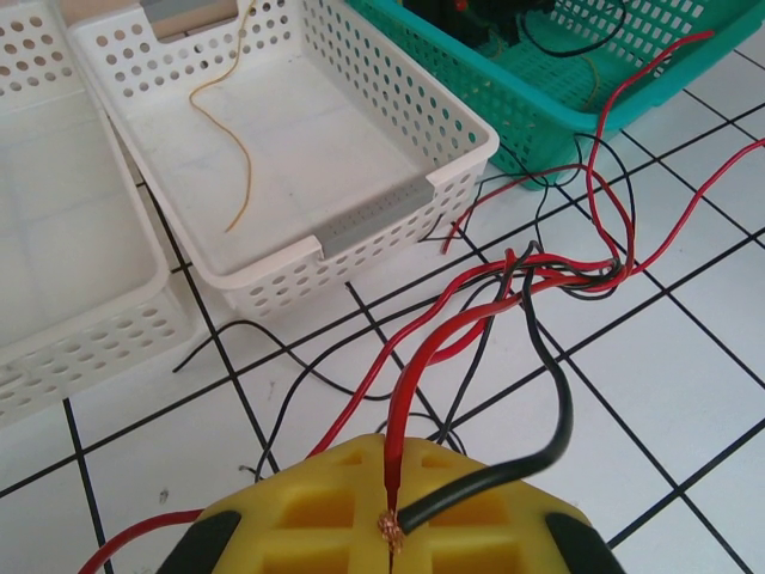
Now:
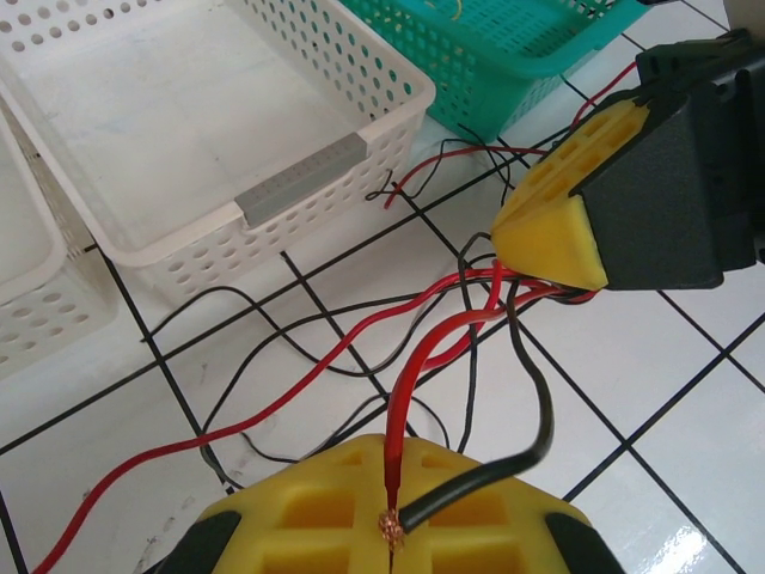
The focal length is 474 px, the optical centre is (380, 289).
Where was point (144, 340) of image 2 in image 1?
[219, 356]
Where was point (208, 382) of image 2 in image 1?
[275, 398]
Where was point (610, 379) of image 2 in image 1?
[662, 423]
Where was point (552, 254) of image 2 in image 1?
moved
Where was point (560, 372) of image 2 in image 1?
[608, 409]
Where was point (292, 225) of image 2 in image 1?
[359, 258]
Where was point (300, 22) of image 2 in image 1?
[373, 74]
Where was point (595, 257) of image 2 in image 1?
moved
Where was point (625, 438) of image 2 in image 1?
[678, 484]
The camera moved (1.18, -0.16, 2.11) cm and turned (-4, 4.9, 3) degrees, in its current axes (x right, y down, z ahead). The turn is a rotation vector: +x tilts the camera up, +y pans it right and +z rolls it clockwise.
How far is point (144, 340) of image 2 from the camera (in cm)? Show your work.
In image 1: (219, 356)
Lens distortion: small
With the camera's turn undone = (219, 356) rotated by (4, -4.9, -3) degrees = (177, 334)
Parallax in x = 177 − 144 = 33 px
Pixels from centre = 177 − 380 = -203 px
Depth = (focal length × move right − pixels from centre × move ahead) / parallax = (474 × 1.18 − (-203) × 2.11) / 33 = (559.32 − (-428.33)) / 33 = 987.65 / 33 = 29.9 cm
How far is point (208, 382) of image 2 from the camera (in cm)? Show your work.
In image 1: (275, 398)
Lens distortion: small
With the camera's turn undone = (275, 398) rotated by (4, -4.9, -3) degrees = (238, 372)
Parallax in x = 238 − 208 = 30 px
Pixels from centre = 238 − 380 = -142 px
Depth = (focal length × move right − pixels from centre × move ahead) / parallax = (474 × 1.18 − (-142) × 2.11) / 30 = (559.32 − (-299.62)) / 30 = 858.94 / 30 = 28.6 cm
